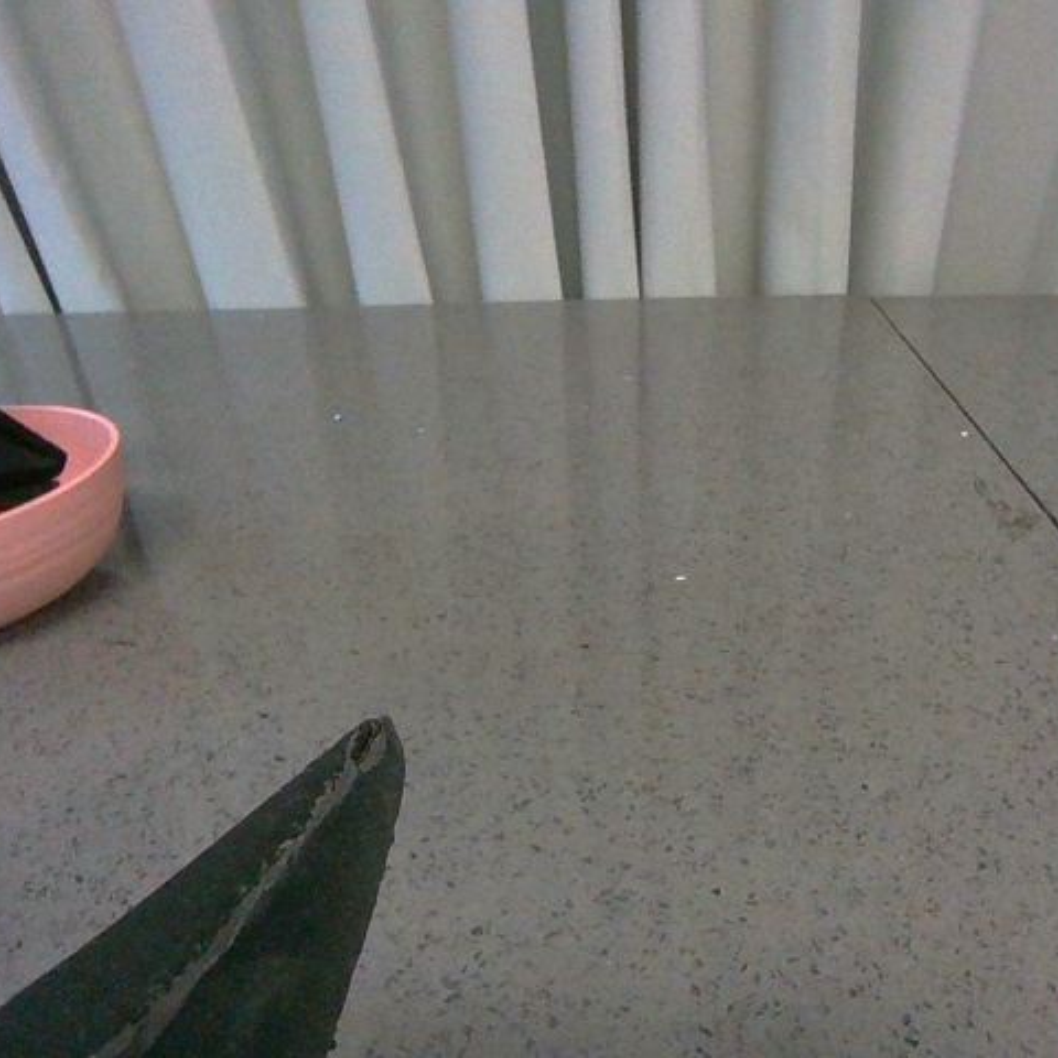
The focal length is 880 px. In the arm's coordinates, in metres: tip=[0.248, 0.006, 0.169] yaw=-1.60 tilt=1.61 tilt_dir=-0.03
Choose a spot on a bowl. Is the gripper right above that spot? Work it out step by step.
Bowl: at (25, 556)
Spot straight below the gripper: below the picture
Gap right in the picture ≈ -0.229 m
Gap up in the picture ≈ 0.181 m
Picture right, in the arm's axes = (cos(yaw), sin(yaw)) = (cos(-1.60), sin(-1.60)) = (-0.029, -1.000)
Picture up, in the arm's axes = (-sin(yaw), cos(yaw)) = (1.000, -0.029)
Move = gap right × picture right + gap up × picture up = -0.229 × (-0.029, -1.000) + 0.181 × (1.000, -0.029) = (0.188, 0.224) m
Goal = tip + move = (0.248, 0.006) + (0.188, 0.224) = (0.436, 0.230) m
Length of the move = √(0.188² + 0.224²) = 0.292 m
Lined up (within 0.02 m)? 0.292 ≥ 0.02, so no
